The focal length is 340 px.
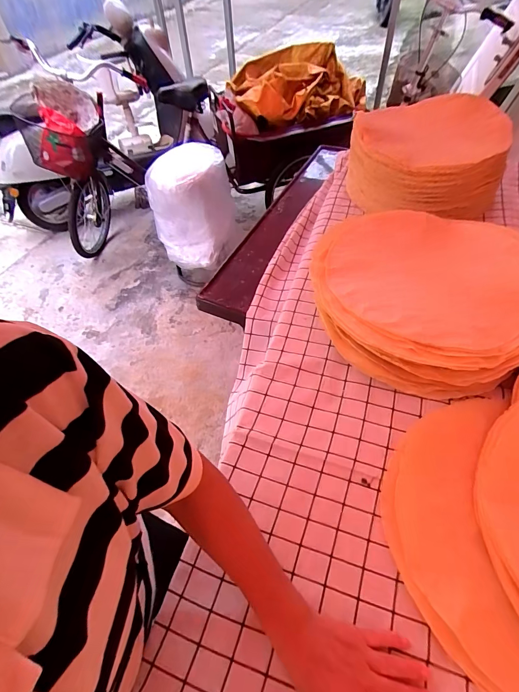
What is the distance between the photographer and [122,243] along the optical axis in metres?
2.209

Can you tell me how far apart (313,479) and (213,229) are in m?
1.458

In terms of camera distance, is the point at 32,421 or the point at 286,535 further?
the point at 286,535

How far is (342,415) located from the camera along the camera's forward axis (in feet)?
1.813

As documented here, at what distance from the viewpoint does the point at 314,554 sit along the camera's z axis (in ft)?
1.471

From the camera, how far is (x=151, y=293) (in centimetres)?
188.3

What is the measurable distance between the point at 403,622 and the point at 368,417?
259 millimetres

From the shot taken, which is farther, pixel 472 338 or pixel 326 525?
pixel 472 338

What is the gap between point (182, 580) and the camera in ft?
1.425

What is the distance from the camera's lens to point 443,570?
16.51 inches

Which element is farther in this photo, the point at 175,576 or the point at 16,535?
the point at 175,576

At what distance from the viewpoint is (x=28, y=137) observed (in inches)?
58.88

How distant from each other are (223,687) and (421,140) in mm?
1078

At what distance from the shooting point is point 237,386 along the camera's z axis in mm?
737

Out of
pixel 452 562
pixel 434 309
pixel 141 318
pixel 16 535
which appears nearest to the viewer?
pixel 16 535

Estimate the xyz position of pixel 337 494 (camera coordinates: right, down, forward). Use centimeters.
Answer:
(11.4, 21.7, 48.9)

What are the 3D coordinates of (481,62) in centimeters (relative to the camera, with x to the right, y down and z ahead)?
(104.4, -133.1, 157.5)

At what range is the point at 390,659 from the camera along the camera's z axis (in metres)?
0.367

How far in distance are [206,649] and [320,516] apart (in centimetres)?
20.5

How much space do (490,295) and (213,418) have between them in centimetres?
109.6

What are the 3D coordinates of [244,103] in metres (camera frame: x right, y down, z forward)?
(-0.072, -1.182, 1.635)

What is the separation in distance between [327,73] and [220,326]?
1.391m

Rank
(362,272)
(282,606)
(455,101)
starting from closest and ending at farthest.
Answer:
(282,606), (362,272), (455,101)
